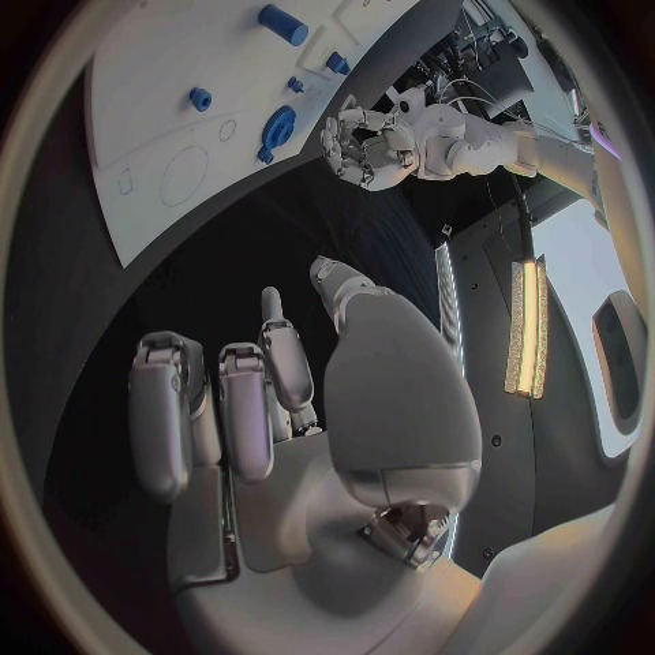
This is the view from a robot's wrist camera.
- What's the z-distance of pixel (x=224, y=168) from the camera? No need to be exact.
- About 19 centimeters.
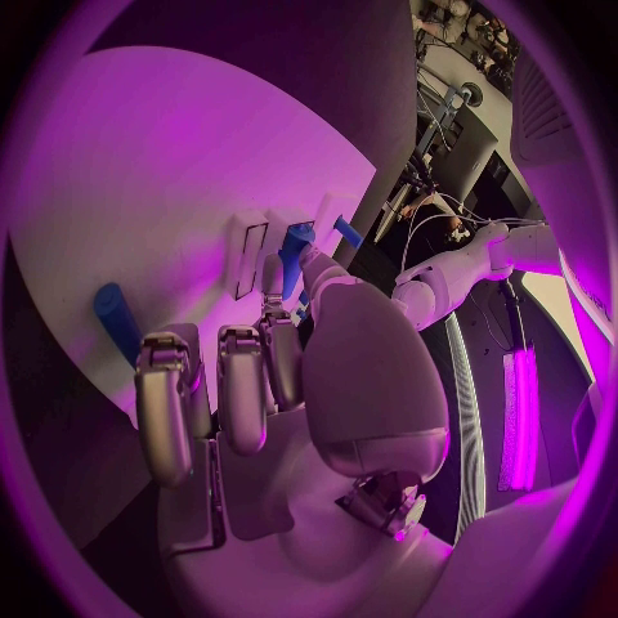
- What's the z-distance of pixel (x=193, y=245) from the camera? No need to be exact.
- About 8 centimeters.
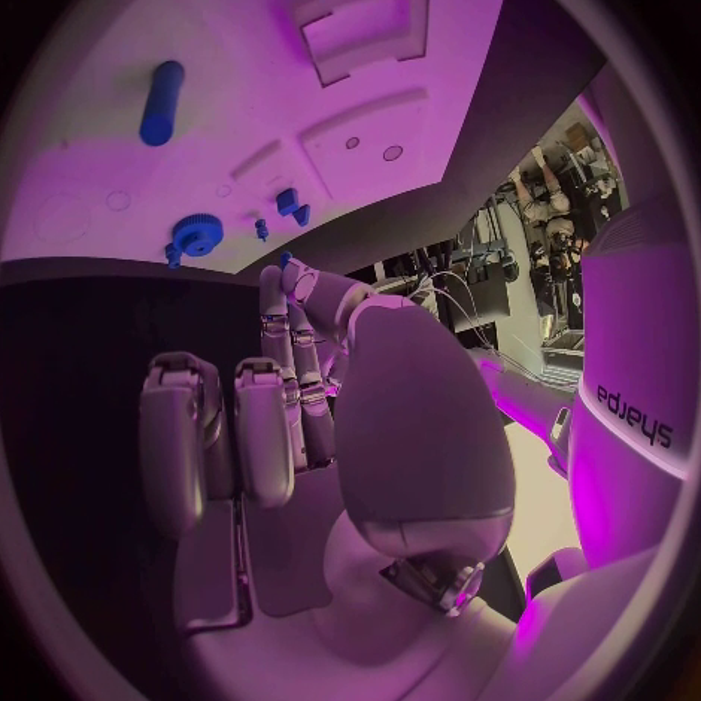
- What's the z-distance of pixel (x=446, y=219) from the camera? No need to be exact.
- About 43 centimeters.
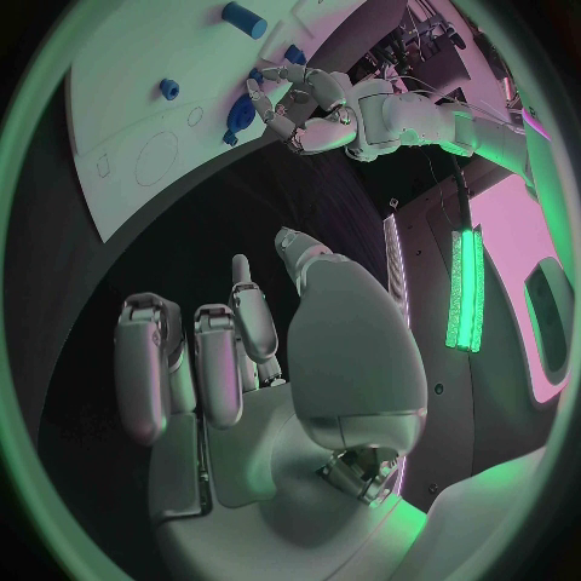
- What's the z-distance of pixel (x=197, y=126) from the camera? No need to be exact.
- About 15 centimeters.
